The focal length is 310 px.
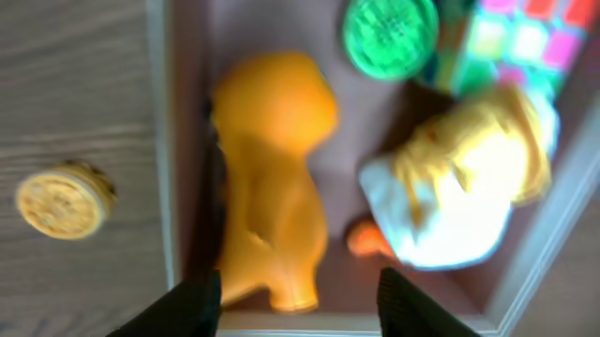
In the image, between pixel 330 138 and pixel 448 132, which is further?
pixel 330 138

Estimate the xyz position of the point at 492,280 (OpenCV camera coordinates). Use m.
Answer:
(0.118, 0.068, 0.186)

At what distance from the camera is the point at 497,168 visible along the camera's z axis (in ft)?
0.423

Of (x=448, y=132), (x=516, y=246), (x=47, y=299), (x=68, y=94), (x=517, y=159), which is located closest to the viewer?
(x=517, y=159)

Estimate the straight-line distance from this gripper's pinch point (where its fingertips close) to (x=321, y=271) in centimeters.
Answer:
12.5

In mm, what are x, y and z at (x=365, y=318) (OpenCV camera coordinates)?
(40, 92, 187)

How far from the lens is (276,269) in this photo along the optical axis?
0.480ft

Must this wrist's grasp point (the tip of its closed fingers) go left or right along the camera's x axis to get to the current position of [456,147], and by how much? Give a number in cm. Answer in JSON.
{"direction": "right", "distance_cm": 7.1}

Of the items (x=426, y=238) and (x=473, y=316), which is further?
(x=473, y=316)

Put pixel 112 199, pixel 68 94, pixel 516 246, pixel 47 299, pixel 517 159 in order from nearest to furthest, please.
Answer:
pixel 517 159
pixel 516 246
pixel 68 94
pixel 112 199
pixel 47 299

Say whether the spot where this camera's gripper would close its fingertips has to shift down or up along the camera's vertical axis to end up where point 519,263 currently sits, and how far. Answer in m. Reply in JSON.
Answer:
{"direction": "down", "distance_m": 0.020}

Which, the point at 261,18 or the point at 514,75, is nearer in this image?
the point at 514,75

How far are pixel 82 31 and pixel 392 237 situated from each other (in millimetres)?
223

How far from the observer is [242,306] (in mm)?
175

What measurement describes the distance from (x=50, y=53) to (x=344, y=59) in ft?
0.594

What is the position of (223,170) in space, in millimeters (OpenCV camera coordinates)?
(-54, 1, 214)

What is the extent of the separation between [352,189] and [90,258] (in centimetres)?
22.0

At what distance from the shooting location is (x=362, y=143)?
219mm

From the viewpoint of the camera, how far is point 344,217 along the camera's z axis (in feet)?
0.784

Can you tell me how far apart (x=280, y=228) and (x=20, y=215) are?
0.217 m

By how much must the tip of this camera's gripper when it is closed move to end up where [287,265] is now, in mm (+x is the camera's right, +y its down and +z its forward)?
(-6, 12, 52)

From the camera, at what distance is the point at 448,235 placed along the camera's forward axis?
16.2cm

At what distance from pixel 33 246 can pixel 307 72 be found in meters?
0.257

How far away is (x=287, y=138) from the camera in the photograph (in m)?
0.149

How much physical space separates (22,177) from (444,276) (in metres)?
0.310

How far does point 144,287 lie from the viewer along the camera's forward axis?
0.865ft

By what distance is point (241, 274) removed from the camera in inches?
5.86
